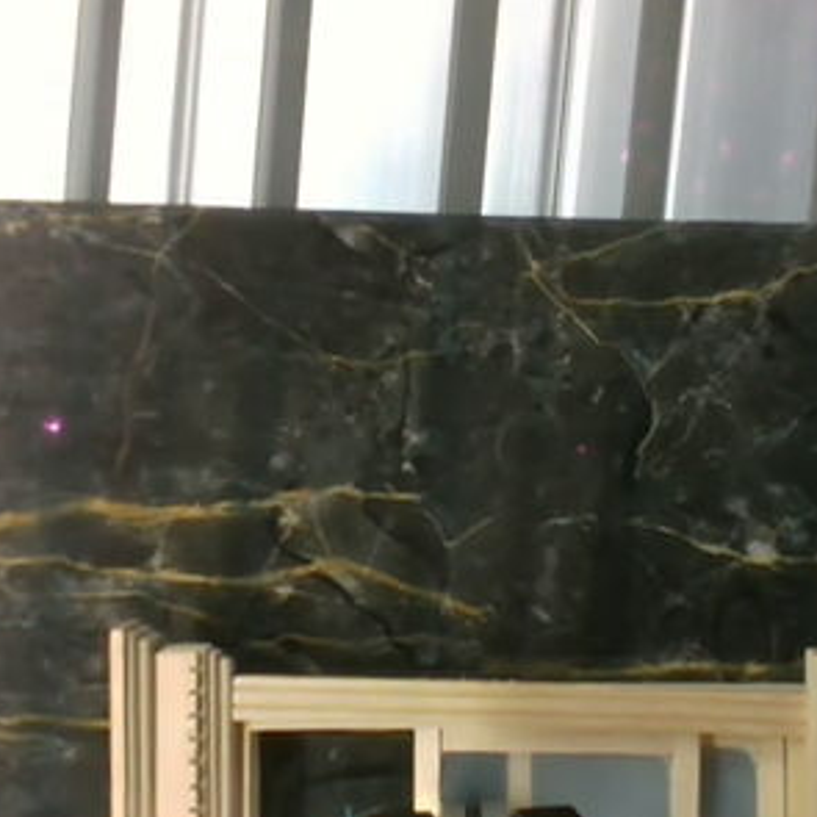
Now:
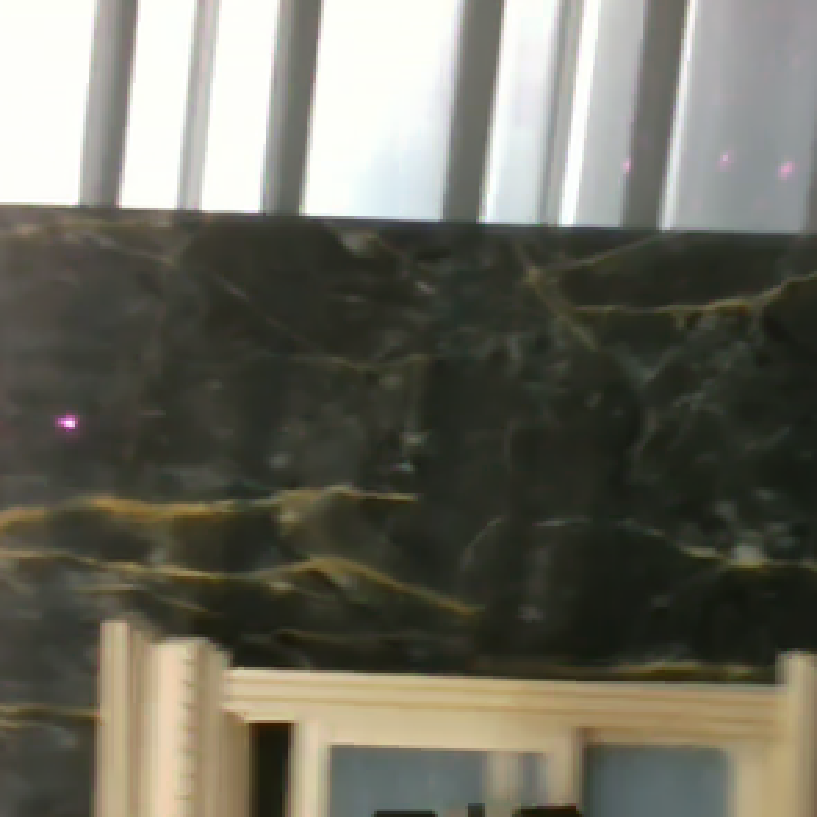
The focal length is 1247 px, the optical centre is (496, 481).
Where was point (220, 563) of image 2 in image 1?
[220, 567]
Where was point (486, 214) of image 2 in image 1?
[484, 207]
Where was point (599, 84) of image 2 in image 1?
[600, 72]
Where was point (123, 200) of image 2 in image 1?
[111, 196]
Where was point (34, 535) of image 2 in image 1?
[26, 542]
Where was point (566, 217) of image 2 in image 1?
[566, 209]
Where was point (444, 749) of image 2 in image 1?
[457, 754]
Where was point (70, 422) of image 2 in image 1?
[58, 424]
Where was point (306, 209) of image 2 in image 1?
[299, 203]
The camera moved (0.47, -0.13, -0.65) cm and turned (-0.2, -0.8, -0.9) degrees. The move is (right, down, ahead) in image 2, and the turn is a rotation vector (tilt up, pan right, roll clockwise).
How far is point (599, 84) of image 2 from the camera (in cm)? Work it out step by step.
Match in image 1: (600, 72)
Lens distortion: small
Corrected for the turn = (600, 72) rotated by (0.2, 0.8, 0.9) degrees = (624, 68)
Shift in x = 624 − 599 = 25 px
Pixels from centre = 624 − 496 = 128 px
Depth = (focal length × move right − pixels from centre × move ahead) ÷ shift = (1247 × 0.47 − 128 × (-0.65)) ÷ 25 = (586.09 − (-83.2)) ÷ 25 = 669.29 ÷ 25 = 26.8 cm
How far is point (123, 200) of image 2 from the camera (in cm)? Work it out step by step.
Match in image 1: (111, 196)
Lens distortion: small
Corrected for the turn = (111, 196) rotated by (0.2, 0.8, 0.9) degrees = (134, 187)
Shift in y = 187 − 200 = -13 px
Pixels from centre = 187 − 481 = -294 px
Depth = (focal length × move down − pixels from centre × move ahead) ÷ shift = (1247 × (-0.13) − (-294) × (-0.65)) ÷ (-13) = (-162.11 − 191.1) ÷ (-13) = -353.21 ÷ (-13) = 27.2 cm
